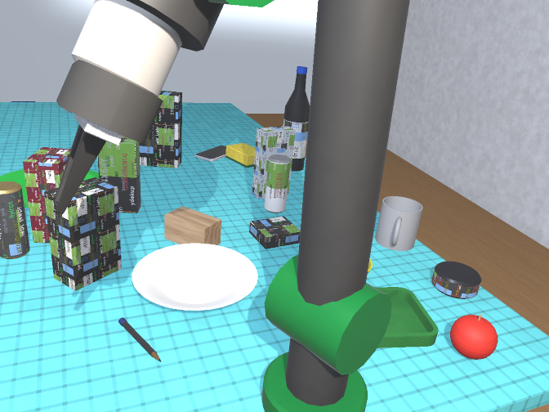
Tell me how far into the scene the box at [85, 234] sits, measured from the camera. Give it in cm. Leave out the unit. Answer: 77.3
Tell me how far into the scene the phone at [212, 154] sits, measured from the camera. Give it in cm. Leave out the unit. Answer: 149.4
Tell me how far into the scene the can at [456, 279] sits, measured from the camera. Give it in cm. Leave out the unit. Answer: 86.6
